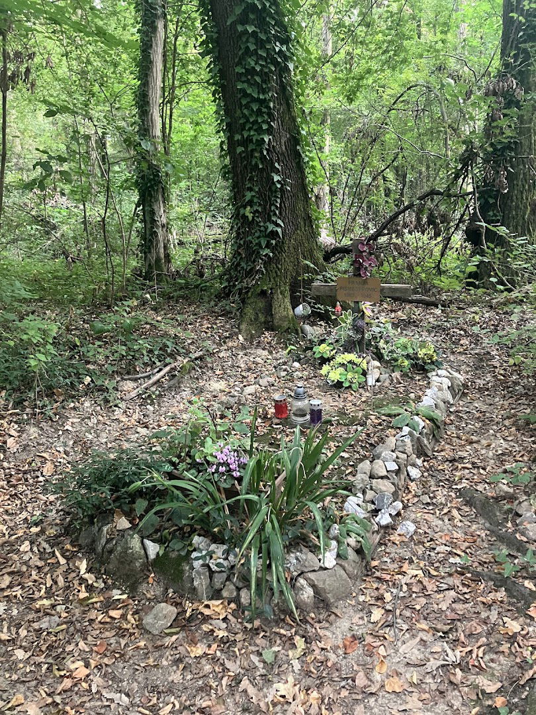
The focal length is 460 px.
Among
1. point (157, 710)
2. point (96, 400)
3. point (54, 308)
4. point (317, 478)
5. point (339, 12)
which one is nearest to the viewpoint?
point (157, 710)

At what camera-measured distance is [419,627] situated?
2311 mm

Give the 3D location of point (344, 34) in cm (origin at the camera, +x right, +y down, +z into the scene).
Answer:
(110, -466, 662)

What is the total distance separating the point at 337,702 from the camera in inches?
78.6

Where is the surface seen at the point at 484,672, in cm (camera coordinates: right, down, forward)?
(98, 142, 208)

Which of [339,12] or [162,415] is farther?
[339,12]

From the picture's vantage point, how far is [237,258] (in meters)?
5.92

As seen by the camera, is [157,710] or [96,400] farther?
[96,400]

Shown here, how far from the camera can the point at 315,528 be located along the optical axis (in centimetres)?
258

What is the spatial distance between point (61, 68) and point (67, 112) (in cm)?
741

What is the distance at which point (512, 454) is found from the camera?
3.50 m

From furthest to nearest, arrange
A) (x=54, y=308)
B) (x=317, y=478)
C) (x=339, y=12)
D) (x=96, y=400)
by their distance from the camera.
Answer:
(x=339, y=12) → (x=54, y=308) → (x=96, y=400) → (x=317, y=478)

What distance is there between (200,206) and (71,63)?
10.3ft

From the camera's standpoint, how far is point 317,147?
8023 millimetres

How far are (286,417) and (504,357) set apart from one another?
2.82m

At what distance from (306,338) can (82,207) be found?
5.86m

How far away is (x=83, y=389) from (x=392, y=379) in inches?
114

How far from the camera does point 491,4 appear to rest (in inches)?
322

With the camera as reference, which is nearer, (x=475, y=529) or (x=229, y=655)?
(x=229, y=655)

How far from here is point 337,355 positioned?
15.7 feet

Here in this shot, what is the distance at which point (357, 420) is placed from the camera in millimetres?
3748

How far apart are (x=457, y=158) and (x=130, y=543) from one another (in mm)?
6232

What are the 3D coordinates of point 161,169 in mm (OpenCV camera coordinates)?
(-1426, -2504, 6133)
